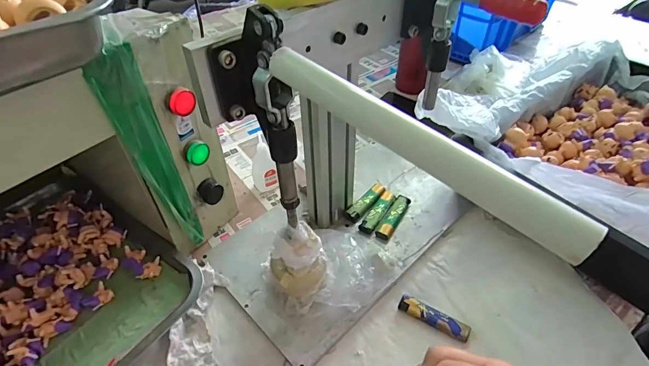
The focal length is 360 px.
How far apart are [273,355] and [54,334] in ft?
0.774

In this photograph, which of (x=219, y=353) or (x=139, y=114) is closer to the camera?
(x=139, y=114)

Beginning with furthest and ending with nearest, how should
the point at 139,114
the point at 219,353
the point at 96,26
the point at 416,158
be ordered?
the point at 219,353 → the point at 139,114 → the point at 96,26 → the point at 416,158

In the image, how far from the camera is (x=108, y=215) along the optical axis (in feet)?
1.612

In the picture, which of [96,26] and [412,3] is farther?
[412,3]

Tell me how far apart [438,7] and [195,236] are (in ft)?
1.263

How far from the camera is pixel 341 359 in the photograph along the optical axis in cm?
39.1

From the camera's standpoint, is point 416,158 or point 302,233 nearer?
point 416,158

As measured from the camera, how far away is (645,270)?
376 millimetres

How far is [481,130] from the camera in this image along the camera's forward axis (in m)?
0.488

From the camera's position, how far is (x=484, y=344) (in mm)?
398

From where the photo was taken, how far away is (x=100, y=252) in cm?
46.1

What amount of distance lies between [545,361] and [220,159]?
1.429 ft

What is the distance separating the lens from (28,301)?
40.1cm

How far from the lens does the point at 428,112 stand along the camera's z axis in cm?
45.6

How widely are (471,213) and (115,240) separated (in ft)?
1.624

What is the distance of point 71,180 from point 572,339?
2.293 feet

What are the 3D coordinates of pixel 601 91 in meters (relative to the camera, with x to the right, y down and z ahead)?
(0.490, -0.162, 0.643)

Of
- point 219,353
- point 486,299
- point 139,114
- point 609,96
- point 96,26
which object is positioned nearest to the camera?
point 96,26

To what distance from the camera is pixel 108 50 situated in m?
0.302

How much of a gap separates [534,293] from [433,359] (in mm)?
262

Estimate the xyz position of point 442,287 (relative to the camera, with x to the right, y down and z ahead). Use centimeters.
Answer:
(14.6, 12.9, 44.8)

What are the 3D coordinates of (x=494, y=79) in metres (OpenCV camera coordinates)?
(0.319, -0.194, 0.681)
